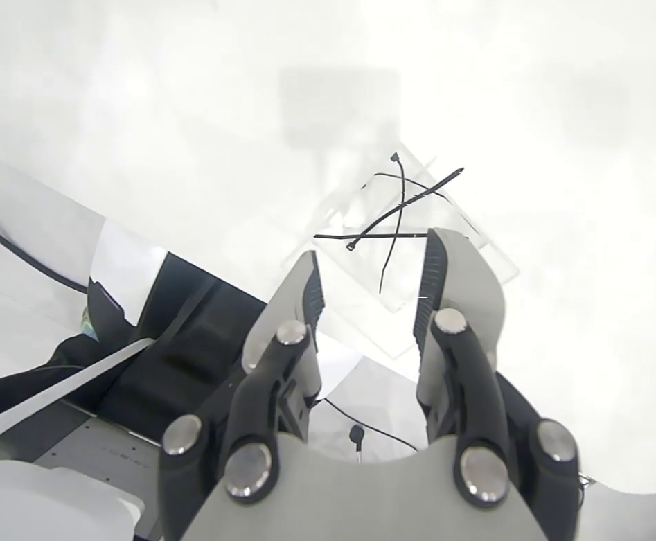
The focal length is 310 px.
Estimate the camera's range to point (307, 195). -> 0.197 m
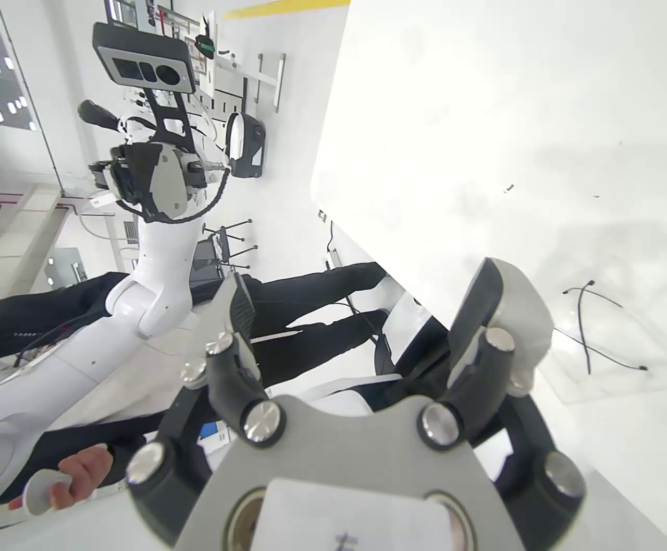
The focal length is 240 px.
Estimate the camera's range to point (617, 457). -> 0.223 m
